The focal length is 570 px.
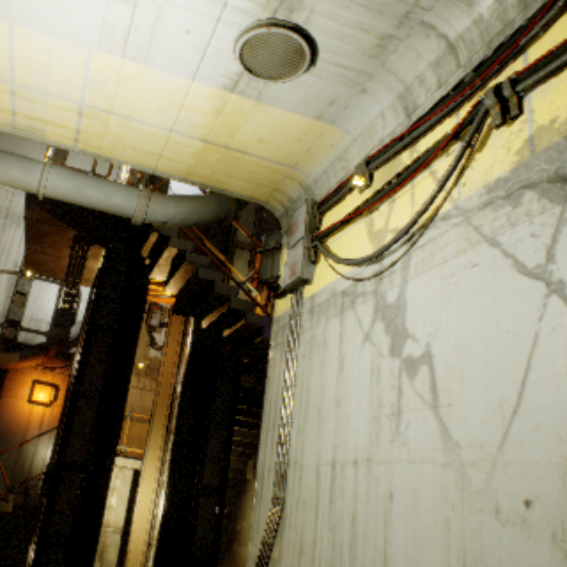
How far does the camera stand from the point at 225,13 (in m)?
5.47

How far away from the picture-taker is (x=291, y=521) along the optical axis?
20.9 feet

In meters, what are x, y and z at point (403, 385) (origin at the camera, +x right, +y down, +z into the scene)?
(0.98, 0.87, 5.12)

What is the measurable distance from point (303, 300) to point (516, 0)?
3951 millimetres

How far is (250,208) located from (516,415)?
466 inches

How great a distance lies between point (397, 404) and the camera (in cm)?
512

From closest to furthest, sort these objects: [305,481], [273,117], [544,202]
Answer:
[544,202], [305,481], [273,117]

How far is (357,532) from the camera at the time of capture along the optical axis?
5214mm

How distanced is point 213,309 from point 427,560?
342 inches

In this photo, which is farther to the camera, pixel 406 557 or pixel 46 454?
pixel 46 454

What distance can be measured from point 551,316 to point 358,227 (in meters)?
2.95

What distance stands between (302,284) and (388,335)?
2.19 metres

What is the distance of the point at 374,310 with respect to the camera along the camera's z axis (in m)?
5.84

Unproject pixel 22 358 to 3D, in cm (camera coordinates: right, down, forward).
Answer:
(-834, 240, 1697)

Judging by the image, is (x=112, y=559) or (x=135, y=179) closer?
(x=135, y=179)

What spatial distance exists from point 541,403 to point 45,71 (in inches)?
236

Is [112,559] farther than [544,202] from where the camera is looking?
Yes

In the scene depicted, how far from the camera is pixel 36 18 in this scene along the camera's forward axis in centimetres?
558

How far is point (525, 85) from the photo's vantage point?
4.54m

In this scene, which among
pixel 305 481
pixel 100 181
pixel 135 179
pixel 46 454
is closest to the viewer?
pixel 305 481

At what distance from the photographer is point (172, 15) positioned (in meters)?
5.50

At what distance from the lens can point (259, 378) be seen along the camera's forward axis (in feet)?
46.2

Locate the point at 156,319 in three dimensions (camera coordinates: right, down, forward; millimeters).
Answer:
(-4535, 1270, 19525)
